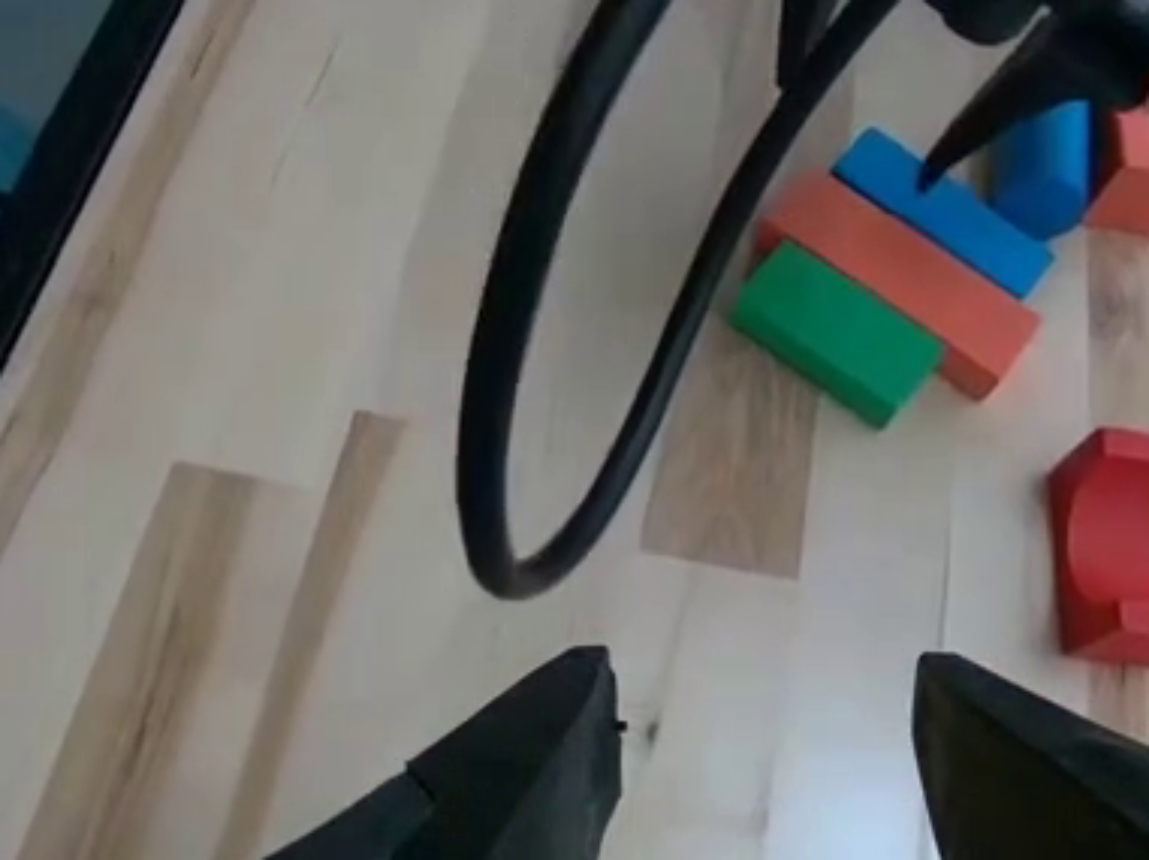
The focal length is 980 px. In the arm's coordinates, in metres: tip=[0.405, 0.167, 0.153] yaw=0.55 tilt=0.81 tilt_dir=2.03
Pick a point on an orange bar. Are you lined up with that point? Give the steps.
Orange bar: at (824, 215)
Spot straight below the gripper: (662, 851)
Gap right in the picture ≈ 0.047 m
Gap up in the picture ≈ 0.189 m
Picture right, in the arm's axes = (cos(yaw), sin(yaw)) = (cos(0.55), sin(0.55)) = (0.853, 0.523)
Picture up, in the arm's axes = (-sin(yaw), cos(yaw)) = (-0.523, 0.853)
Move = gap right × picture right + gap up × picture up = 0.047 × (0.853, 0.523) + 0.189 × (-0.523, 0.853) = (-0.059, 0.186) m
Target = tip + move = (0.405, 0.167) + (-0.059, 0.186) = (0.346, 0.353) m
Distance to move = √((-0.059)² + 0.186²) = 0.195 m
Lined up (within 0.02 m)? 0.195 ≥ 0.02, so no
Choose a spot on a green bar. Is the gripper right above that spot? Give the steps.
Green bar: at (824, 324)
Spot straight below the gripper: (662, 851)
Gap right in the picture ≈ 0.046 m
Gap up in the picture ≈ 0.149 m
Picture right, in the arm's axes = (cos(yaw), sin(yaw)) = (cos(0.55), sin(0.55)) = (0.853, 0.523)
Picture up, in the arm's axes = (-sin(yaw), cos(yaw)) = (-0.523, 0.853)
Move = gap right × picture right + gap up × picture up = 0.046 × (0.853, 0.523) + 0.149 × (-0.523, 0.853) = (-0.039, 0.151) m
Target = tip + move = (0.405, 0.167) + (-0.039, 0.151) = (0.366, 0.318) m
Distance to move = √((-0.039)² + 0.151²) = 0.156 m
Lined up (within 0.02 m)? 0.156 ≥ 0.02, so no
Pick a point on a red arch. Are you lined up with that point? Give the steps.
Red arch: at (1126, 469)
Spot straight below the gripper: (662, 851)
Gap right in the picture ≈ 0.128 m
Gap up in the picture ≈ 0.101 m
Picture right, in the arm's axes = (cos(yaw), sin(yaw)) = (cos(0.55), sin(0.55)) = (0.853, 0.523)
Picture up, in the arm's axes = (-sin(yaw), cos(yaw)) = (-0.523, 0.853)
Move = gap right × picture right + gap up × picture up = 0.128 × (0.853, 0.523) + 0.101 × (-0.523, 0.853) = (0.056, 0.153) m
Target = tip + move = (0.405, 0.167) + (0.056, 0.153) = (0.461, 0.320) m
Distance to move = √(0.056² + 0.153²) = 0.163 m
Lined up (within 0.02 m)? 0.163 ≥ 0.02, so no
